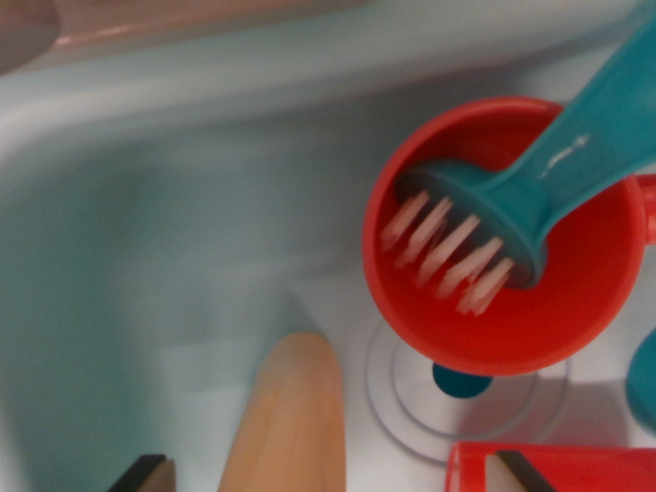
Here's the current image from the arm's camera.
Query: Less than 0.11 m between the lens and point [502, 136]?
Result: no
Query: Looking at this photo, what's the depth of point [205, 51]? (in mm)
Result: The depth is 101 mm.
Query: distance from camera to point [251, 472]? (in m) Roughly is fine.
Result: About 0.12 m.
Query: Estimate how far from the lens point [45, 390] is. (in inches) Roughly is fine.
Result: Approximately 5 in.
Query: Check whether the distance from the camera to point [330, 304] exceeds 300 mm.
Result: no
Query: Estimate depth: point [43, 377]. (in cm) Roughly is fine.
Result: It's about 13 cm away.
